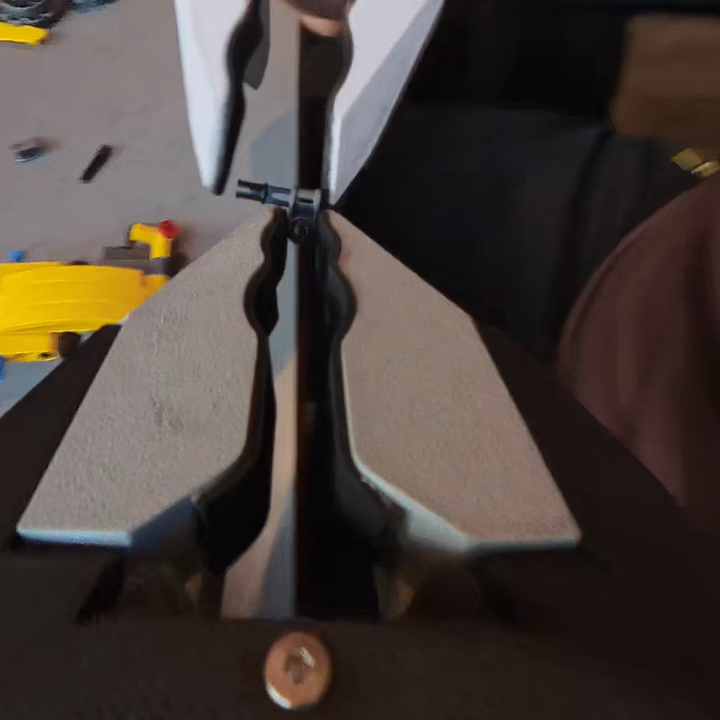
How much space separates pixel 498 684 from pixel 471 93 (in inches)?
32.08

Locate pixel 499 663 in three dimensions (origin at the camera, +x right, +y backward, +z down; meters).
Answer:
(0.012, -0.057, 0.026)

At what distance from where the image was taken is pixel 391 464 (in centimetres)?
7.6

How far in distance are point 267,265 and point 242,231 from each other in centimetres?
1.4

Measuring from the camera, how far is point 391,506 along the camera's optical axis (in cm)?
7.2

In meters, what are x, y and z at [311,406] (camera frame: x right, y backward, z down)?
(-0.021, -0.229, 0.016)

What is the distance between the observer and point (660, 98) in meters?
1.17

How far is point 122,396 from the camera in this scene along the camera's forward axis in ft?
0.26

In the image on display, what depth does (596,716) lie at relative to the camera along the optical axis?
55 mm

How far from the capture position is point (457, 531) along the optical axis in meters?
0.07

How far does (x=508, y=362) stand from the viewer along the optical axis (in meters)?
0.09

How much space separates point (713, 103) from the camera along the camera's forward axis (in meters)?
1.16

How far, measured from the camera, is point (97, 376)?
83 millimetres

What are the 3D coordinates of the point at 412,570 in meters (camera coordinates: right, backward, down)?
(0.006, -0.076, 0.024)
